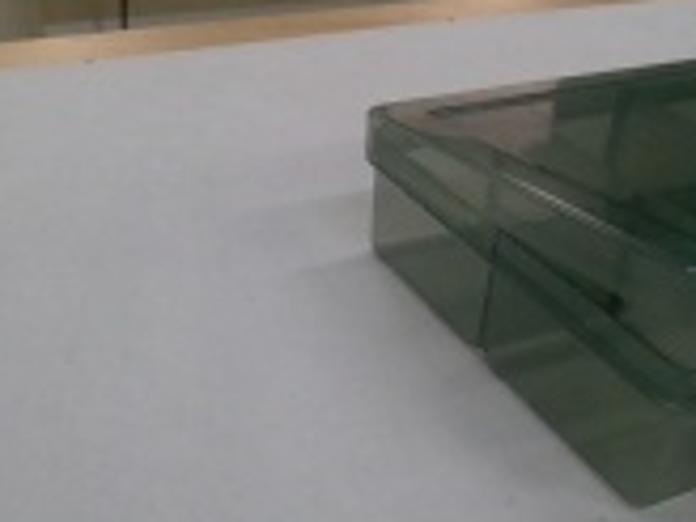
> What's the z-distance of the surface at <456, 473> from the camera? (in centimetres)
21.7 centimetres
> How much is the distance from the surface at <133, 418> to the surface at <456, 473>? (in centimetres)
8.0 centimetres
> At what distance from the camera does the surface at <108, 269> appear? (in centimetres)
28.1 centimetres
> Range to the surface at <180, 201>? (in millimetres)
321 millimetres
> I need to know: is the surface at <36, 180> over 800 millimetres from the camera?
No
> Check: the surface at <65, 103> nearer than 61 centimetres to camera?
Yes
